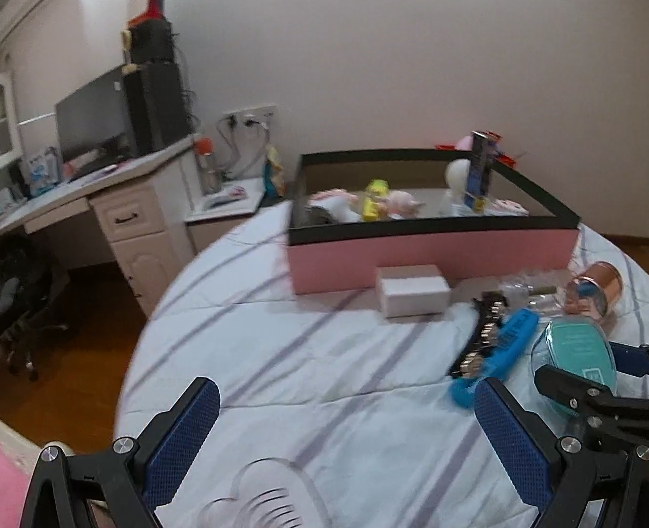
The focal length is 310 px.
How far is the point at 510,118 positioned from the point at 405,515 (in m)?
1.652

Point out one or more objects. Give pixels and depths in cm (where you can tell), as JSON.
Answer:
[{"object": "clear heart plaque", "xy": [271, 516]}, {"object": "box", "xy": [430, 254], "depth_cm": 23.4}]

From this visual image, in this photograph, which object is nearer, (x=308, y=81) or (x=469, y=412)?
(x=469, y=412)

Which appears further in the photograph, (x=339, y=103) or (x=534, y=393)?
(x=339, y=103)

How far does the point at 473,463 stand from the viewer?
11.7 centimetres

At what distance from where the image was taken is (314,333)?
210 millimetres

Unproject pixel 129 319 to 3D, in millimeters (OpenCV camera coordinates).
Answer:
(-1016, 261, 1346)

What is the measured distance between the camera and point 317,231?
0.223 m

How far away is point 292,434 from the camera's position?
5.75 inches

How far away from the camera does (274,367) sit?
7.35 inches

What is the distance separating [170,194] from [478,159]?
105.9cm

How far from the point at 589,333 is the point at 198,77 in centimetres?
154.6

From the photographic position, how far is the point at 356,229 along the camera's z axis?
0.224 m

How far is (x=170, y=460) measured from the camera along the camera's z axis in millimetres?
67

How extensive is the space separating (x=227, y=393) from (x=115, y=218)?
42.21 inches

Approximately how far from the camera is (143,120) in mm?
932

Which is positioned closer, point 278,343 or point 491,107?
point 278,343

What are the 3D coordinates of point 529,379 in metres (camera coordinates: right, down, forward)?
(0.131, 0.071, 0.155)
